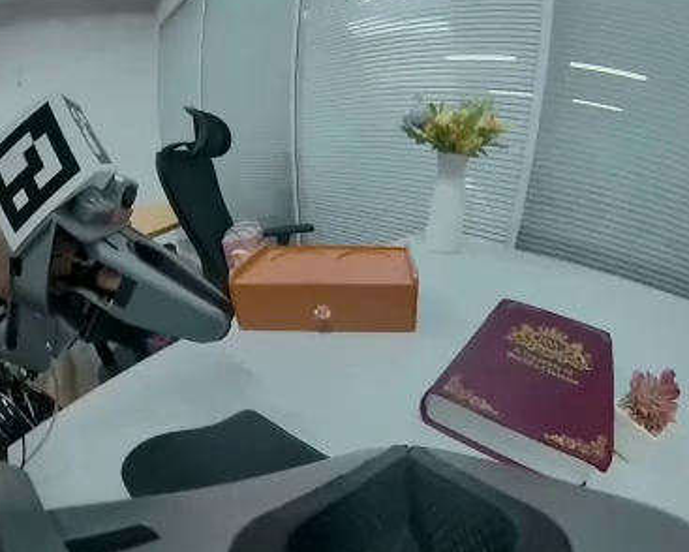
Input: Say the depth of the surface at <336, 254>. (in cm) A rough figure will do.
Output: 45 centimetres
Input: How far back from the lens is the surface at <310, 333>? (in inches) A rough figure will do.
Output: 15 inches
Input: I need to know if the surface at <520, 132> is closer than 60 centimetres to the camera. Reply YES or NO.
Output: NO
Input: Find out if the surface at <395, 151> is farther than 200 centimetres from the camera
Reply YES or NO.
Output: NO
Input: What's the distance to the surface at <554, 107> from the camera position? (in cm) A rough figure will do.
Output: 65 centimetres
